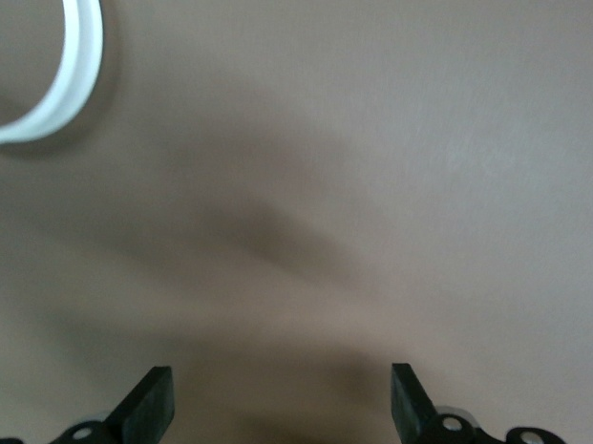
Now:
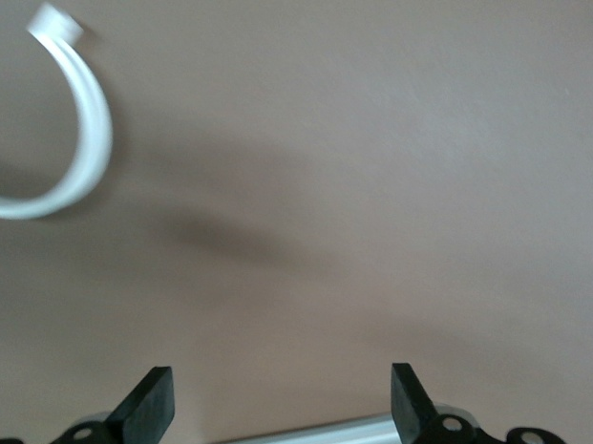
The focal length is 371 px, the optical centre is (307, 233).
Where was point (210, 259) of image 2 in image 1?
[197, 246]
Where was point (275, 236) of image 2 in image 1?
[284, 235]
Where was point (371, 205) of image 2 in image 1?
[416, 222]
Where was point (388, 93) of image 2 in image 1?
[472, 78]
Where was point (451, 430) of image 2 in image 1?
on the gripper
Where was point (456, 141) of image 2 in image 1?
[548, 162]
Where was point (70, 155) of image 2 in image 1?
[46, 78]
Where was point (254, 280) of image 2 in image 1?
[247, 284]
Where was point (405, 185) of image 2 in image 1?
[465, 206]
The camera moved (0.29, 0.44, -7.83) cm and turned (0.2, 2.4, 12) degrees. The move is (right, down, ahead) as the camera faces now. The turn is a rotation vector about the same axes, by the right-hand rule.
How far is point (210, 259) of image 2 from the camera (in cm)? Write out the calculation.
Same point in image 1: (197, 246)
Lens distortion: small
Corrected for the turn = (197, 246) rotated by (-0.2, -2.4, -12) degrees = (185, 272)
Parallax in x = 185 − 210 = -25 px
Pixels from centre = 185 − 307 = -122 px
Depth = (focal length × move right − pixels from centre × move ahead) / parallax = (371 × 0.29 − (-122) × (-7.83)) / (-25) = (107.59 − 955.26) / (-25) = -847.67 / (-25) = 33.9 cm
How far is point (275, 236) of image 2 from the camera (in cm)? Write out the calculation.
Same point in image 1: (284, 235)
Lens distortion: small
Corrected for the turn = (284, 235) rotated by (-0.2, -2.4, -12) degrees = (270, 243)
Parallax in y = 243 − 236 = 7 px, too small to triangulate
Depth by eye ≈ 34.3 cm
